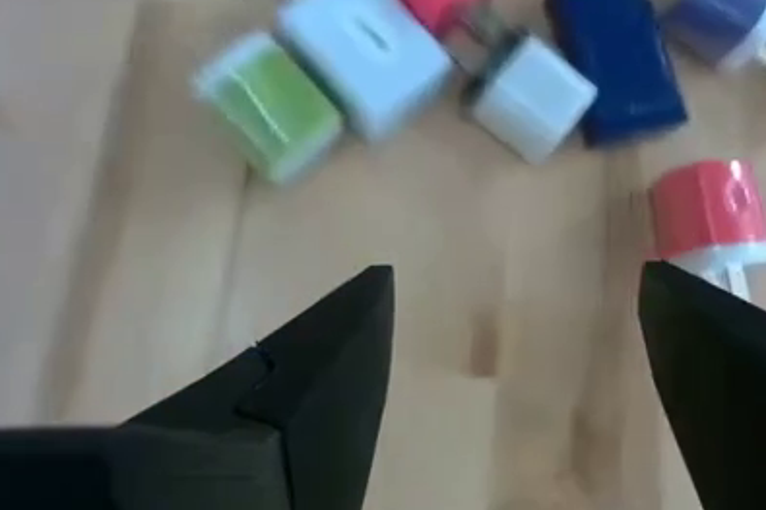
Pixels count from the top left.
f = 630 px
Question: If a flashlight at the green charger at 266,103 were aimed straight at the navy block at 621,26, which way across the photo would its beam point, right or left?
Answer: right

Question: If I add a logo on one half, which half keeps it off the red plug at 708,206, left or right?
Answer: left

Question: To slide the small white cube at 534,101 until it touches the lilac plug at 728,2, which way, right or left, must the small white cube at 534,101 be pushed as seen in the image?
Answer: right

Question: For a person facing the camera, which one is on their left, the red plug at 708,206 or the green charger at 266,103?
Answer: the red plug

Question: If a card slides sideways across the lens and the small white cube at 534,101 is still visible after the white charger at 363,41 is hidden, which side did the card come from, left or right?
Answer: left

Question: If the navy block at 621,26 and the white charger at 363,41 were accidentally swapped, on which side of the white charger at 363,41 would the navy block at 621,26 then be, right or left?
Answer: left

